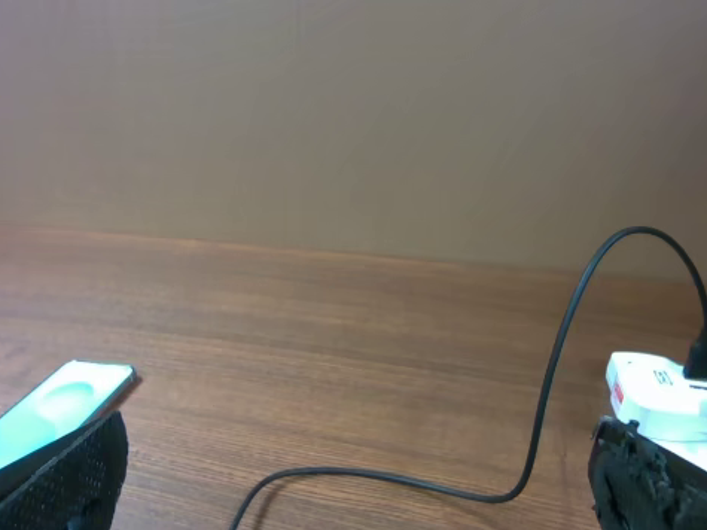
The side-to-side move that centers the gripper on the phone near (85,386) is 22.0 centimetres to the left.
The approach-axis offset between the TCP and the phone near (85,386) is 23.4 centimetres.
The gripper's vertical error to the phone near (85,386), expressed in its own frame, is 17.4 centimetres down.
